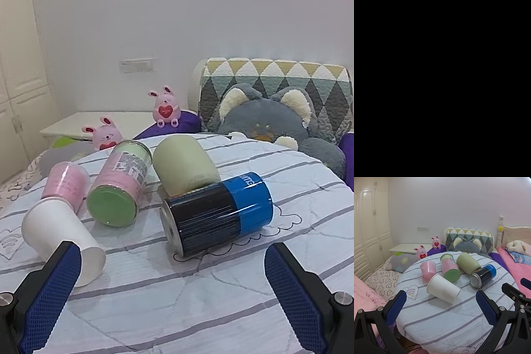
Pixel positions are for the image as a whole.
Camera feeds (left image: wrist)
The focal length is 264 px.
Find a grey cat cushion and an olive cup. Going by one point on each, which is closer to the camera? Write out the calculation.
Grey cat cushion: at (269, 118), depth ~ 87.7 cm
Olive cup: at (185, 163), depth ~ 32.7 cm
Compare the depths: 32.7 < 87.7
Closer to the camera: olive cup
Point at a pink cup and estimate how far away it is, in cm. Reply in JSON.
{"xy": [65, 182], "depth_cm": 34.7}
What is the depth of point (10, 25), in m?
1.48
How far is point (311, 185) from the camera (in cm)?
34.5
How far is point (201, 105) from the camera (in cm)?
112.7
